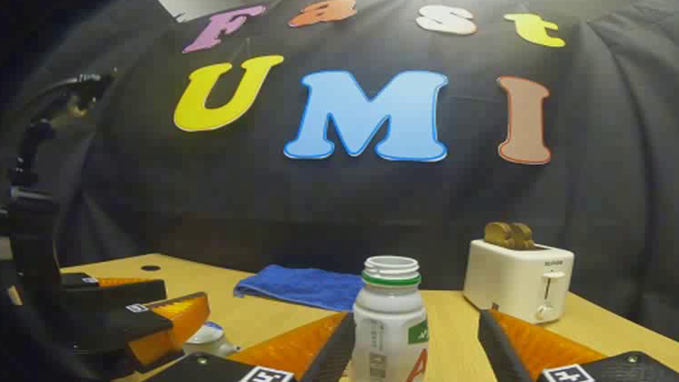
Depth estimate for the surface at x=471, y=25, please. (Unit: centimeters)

65.9 centimeters

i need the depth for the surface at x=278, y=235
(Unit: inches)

26.3 inches

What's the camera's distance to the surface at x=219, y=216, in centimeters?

71.7 centimeters

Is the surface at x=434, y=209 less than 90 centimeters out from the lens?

yes

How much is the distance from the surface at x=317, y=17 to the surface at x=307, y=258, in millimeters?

779 millimeters

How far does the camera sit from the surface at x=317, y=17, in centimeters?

76.7 centimeters

